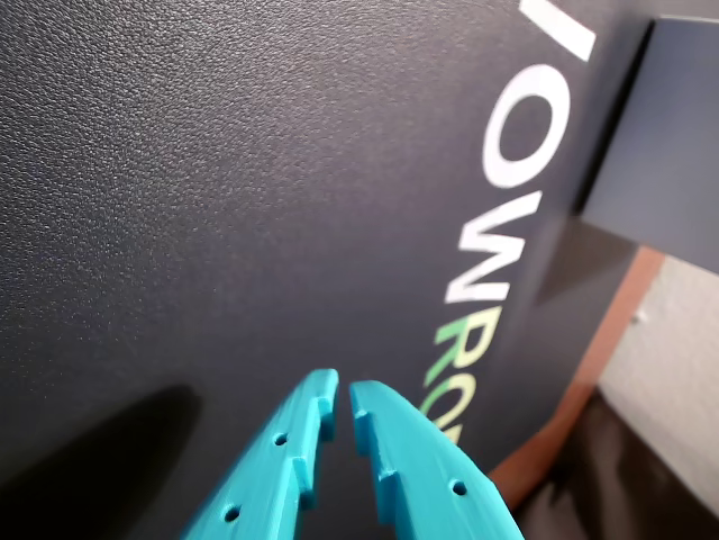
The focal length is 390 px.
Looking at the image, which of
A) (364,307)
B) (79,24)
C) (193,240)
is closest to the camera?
(79,24)

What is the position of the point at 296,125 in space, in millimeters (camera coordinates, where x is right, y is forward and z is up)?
(-11, 131, 57)

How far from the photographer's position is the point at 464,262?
0.225 meters

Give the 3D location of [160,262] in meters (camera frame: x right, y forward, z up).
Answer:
(-0.051, 0.118, 0.010)

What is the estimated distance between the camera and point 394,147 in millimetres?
160

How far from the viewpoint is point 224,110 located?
4.53 inches

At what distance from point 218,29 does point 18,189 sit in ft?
0.217

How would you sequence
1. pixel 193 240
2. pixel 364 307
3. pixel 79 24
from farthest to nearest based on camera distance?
pixel 364 307, pixel 193 240, pixel 79 24

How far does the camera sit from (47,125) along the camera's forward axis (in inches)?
3.57

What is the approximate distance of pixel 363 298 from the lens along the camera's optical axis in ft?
0.601

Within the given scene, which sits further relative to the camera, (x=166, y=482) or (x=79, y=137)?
(x=166, y=482)

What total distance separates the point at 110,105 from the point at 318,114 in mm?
65

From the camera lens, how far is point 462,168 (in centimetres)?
18.9

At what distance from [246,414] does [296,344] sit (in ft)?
0.121

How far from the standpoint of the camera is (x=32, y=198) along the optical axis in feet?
0.308

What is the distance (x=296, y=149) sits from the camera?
0.439 ft

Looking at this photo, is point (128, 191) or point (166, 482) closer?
point (128, 191)

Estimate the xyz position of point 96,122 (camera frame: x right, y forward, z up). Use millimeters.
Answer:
(-57, 97, 43)

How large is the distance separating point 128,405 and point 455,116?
17.5cm

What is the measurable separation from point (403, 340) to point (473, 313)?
6.7 cm

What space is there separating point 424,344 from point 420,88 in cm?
13.9

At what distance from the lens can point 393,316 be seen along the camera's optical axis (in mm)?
204
